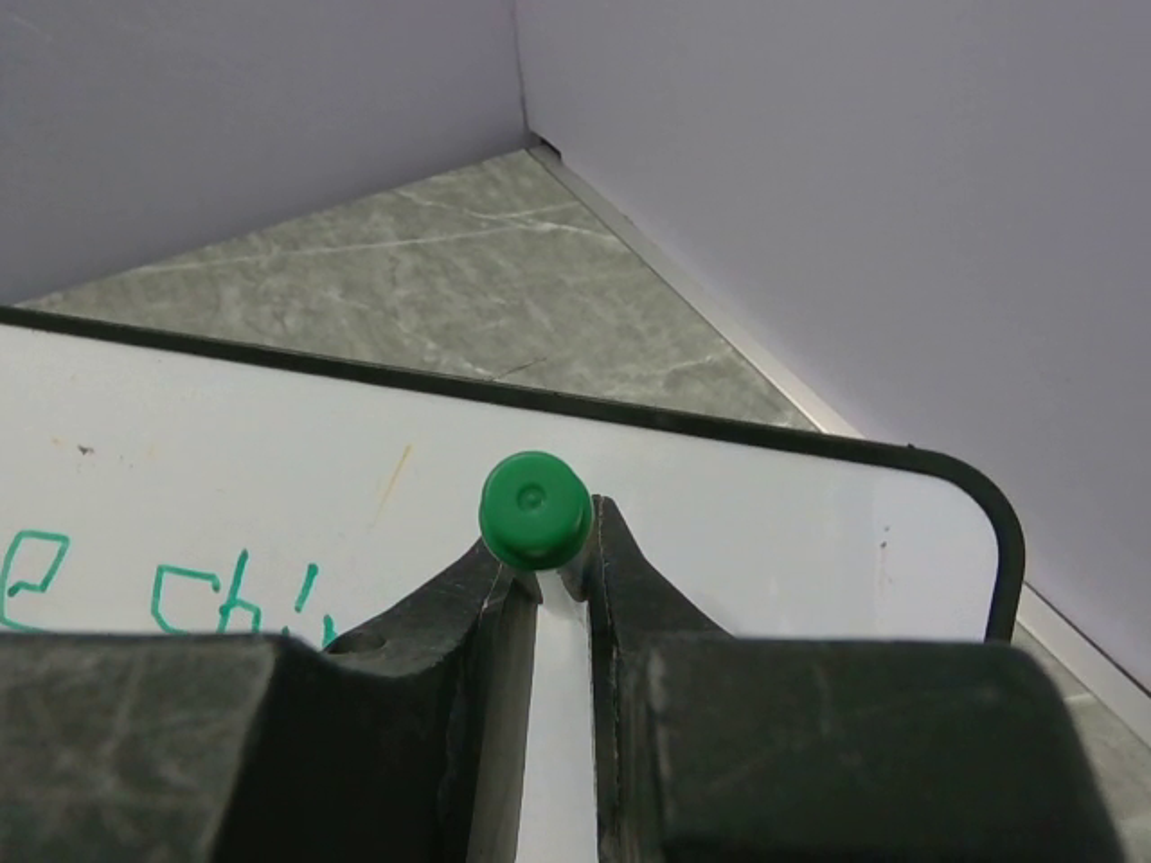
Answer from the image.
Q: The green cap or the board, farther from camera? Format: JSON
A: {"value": "board"}
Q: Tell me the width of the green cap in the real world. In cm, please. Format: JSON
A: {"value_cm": 1.5}
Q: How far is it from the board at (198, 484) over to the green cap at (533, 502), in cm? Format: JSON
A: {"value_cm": 16.6}
